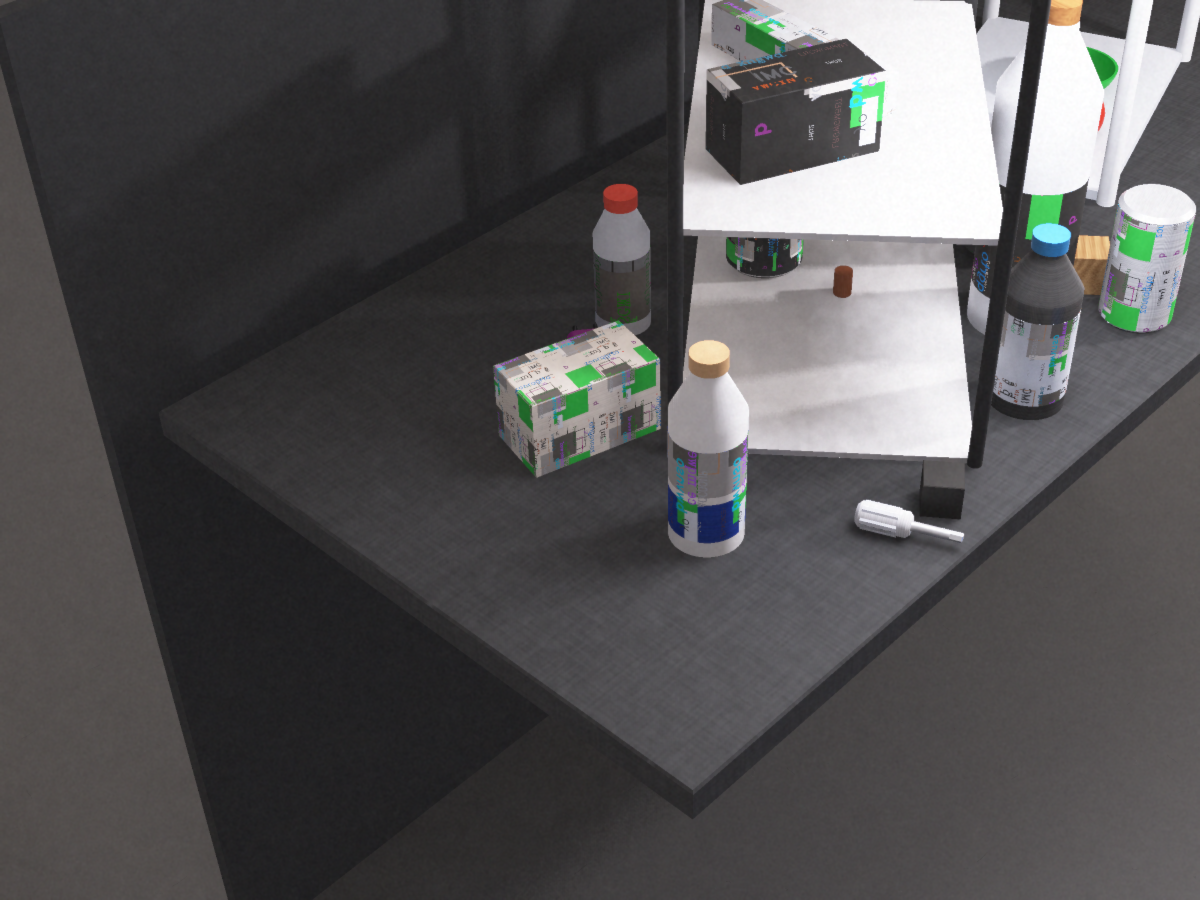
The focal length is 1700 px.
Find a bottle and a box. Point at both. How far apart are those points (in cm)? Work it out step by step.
Bottle: at (622, 262), depth ≈ 151.6 cm
Box: at (794, 110), depth ≈ 132.4 cm
Offset across the image ≈ 16.3 cm
Depth offset = 151.6 - 132.4 = 19.2 cm
Distance = sqrt(offset across the image^2 + depth offset^2) = sqrt(16.3^2 + 19.2^2) = 25.2 cm
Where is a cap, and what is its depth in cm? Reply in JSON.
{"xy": [842, 281], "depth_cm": 158.5}
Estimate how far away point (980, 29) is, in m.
2.017
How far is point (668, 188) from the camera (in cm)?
127.3
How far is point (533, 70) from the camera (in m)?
1.790
